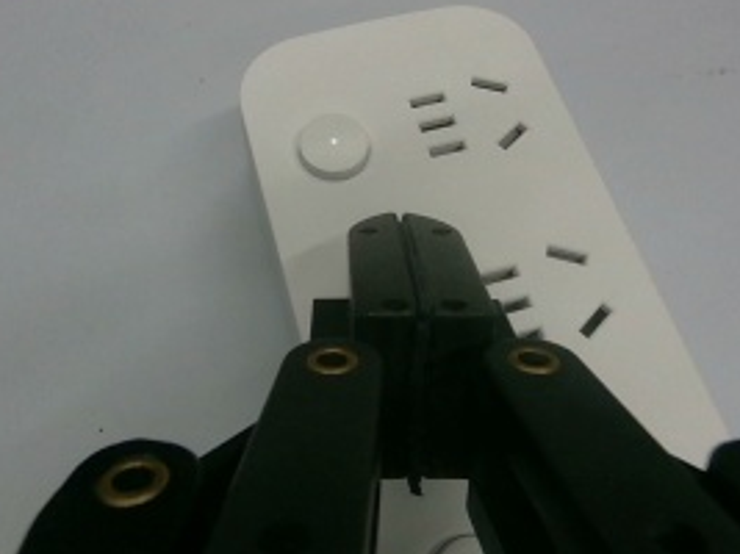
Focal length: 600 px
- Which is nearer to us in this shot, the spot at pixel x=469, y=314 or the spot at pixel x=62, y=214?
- the spot at pixel x=469, y=314
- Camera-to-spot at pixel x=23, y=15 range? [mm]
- roughly 179 mm
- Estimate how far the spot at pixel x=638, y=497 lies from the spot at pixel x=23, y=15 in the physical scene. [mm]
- roughly 204 mm
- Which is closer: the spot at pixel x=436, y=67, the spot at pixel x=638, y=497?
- the spot at pixel x=638, y=497
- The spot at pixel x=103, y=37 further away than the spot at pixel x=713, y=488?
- yes
